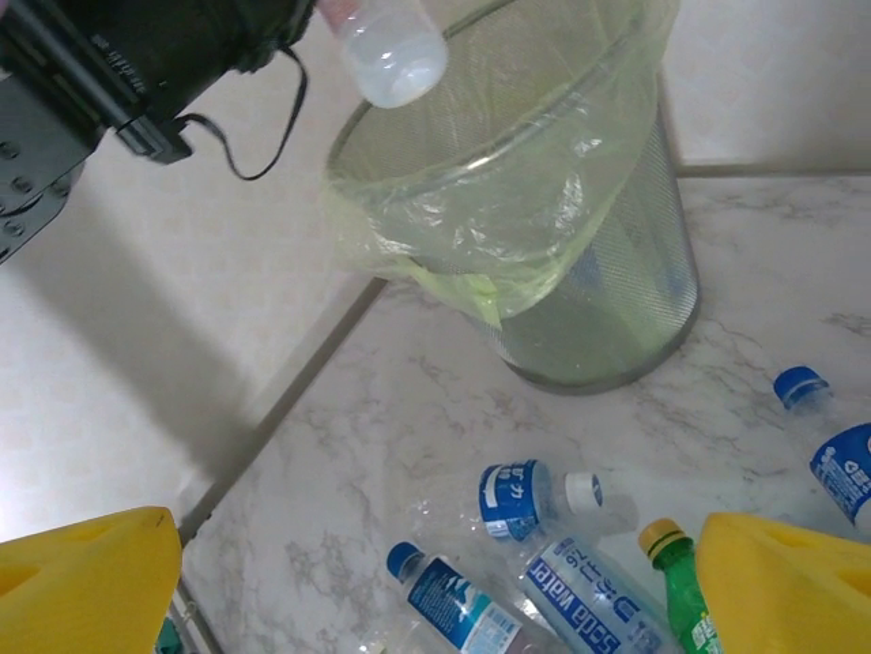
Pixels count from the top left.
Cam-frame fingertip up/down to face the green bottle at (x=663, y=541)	down
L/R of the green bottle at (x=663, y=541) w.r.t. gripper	right
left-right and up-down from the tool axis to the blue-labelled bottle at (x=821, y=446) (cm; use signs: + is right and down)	[+24.1, +13.4]
